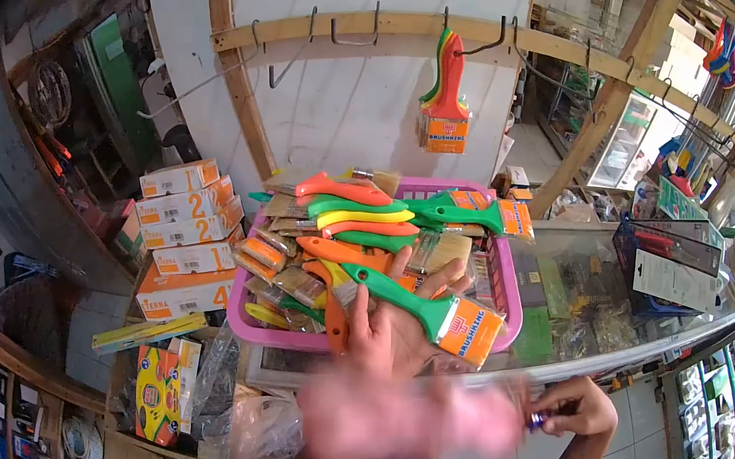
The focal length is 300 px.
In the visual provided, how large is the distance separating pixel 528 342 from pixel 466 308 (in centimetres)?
44.3

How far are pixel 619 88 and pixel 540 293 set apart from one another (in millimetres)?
537

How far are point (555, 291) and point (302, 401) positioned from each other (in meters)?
0.726

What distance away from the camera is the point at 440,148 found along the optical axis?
453mm

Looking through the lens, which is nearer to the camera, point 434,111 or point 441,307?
point 441,307

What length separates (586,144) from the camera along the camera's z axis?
51.9 centimetres

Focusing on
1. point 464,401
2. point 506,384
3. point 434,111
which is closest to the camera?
point 464,401

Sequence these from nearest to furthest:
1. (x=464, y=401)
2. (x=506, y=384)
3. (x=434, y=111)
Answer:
(x=464, y=401) < (x=506, y=384) < (x=434, y=111)

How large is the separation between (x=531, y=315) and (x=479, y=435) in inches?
20.35

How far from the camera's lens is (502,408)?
0.779 ft

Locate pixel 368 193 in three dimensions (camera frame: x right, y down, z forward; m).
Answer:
(0.002, -0.048, 0.398)

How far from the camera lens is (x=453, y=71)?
0.351 m

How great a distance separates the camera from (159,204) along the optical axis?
1.828 ft

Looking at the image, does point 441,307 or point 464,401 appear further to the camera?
point 441,307

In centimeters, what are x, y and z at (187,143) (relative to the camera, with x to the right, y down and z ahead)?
(-47.6, -22.9, 67.0)

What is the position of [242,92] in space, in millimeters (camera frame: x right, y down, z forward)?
(-242, -262, 497)

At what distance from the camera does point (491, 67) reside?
1.469 feet

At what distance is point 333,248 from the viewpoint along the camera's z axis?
0.402 meters

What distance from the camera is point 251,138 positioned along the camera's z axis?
1.924 ft

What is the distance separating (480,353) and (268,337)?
26.5 centimetres

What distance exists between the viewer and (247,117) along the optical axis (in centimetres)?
54.3

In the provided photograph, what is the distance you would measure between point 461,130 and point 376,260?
0.758 ft
